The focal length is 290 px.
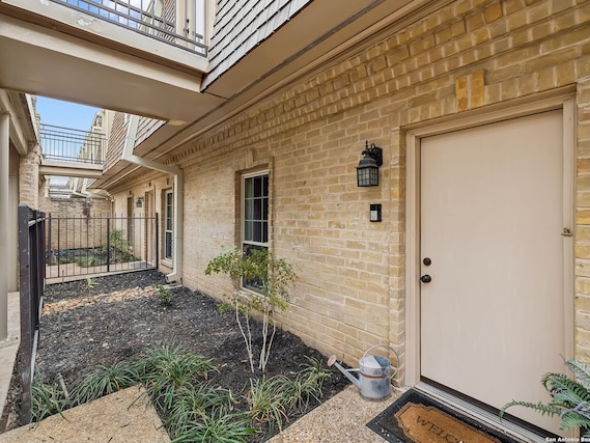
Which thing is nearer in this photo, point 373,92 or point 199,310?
point 373,92

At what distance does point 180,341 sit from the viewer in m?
3.65

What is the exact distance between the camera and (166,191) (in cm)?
802

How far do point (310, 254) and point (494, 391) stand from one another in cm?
195

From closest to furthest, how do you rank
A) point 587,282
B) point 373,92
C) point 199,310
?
point 587,282 < point 373,92 < point 199,310

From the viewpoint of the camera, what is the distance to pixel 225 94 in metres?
3.50

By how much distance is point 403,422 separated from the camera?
6.72ft

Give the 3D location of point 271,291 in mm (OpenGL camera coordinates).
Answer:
(-252, -748, -3145)

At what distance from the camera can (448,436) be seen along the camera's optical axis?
191cm

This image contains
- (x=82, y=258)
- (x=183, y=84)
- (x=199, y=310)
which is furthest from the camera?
(x=82, y=258)

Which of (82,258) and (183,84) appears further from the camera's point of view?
(82,258)

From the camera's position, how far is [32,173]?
6.08 metres

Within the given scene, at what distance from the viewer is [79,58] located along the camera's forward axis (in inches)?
106

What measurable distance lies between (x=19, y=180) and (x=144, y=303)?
363cm

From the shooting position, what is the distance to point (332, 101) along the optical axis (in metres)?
2.90

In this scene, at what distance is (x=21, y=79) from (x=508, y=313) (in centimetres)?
495

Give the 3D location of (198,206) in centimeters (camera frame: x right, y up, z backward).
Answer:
(-191, 29, -585)

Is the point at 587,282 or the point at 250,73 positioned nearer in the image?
the point at 587,282

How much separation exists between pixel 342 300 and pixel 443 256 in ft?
3.42

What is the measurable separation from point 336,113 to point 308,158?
574mm

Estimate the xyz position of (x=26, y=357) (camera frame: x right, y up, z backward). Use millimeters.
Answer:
(-1834, -929, -2046)

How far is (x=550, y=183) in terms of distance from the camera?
1.84 metres

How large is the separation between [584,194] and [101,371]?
13.0 feet
